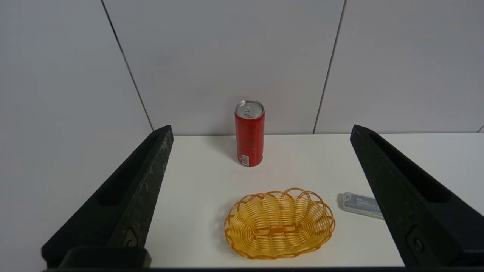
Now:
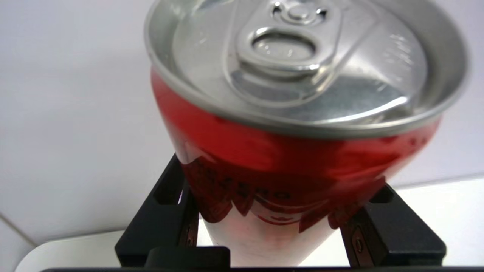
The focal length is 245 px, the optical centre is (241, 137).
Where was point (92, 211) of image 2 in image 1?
[186, 120]
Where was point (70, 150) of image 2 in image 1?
[185, 84]
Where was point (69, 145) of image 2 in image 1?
[185, 81]
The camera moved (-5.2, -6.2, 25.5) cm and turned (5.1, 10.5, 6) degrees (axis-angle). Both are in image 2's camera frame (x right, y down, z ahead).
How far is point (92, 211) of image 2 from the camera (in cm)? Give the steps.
Same point in image 1: (186, 120)
Lens distortion: small
Corrected for the turn = (186, 120) rotated by (-5.1, -10.5, -6) degrees = (136, 150)
Parallax in y = 150 - 211 = -61 px
Pixels from centre = 150 - 137 = 13 px
Depth = (focal length · move down - pixels from centre · move ahead) / parallax = (245 · (-6.2) - 13 · 25.5) / (-61) = (-1519 - 331.5) / (-61) = -1850.5 / (-61) = 30.3 cm
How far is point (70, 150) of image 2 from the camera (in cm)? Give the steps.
Same point in image 1: (185, 84)
Lens distortion: small
Corrected for the turn = (185, 84) rotated by (-5.1, -10.5, -6) degrees = (132, 113)
Parallax in x = 132 - 70 = 62 px
Pixels from centre = 132 - 241 = -109 px
Depth = (focal length · move right - pixels from centre · move ahead) / parallax = (245 · (-5.2) - (-109) · 25.5) / 62 = (-1274 - (-2779.5)) / 62 = 1505.5 / 62 = 24.3 cm
